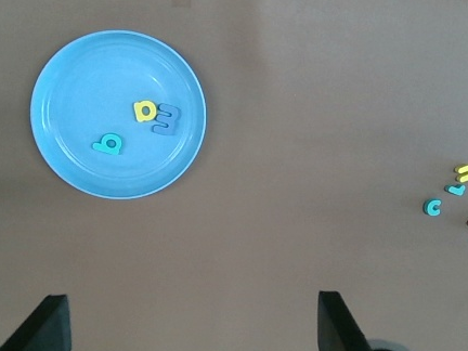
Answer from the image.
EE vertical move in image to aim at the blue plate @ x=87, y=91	up
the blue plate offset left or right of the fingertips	0.149 m left
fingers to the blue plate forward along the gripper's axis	0.337 m
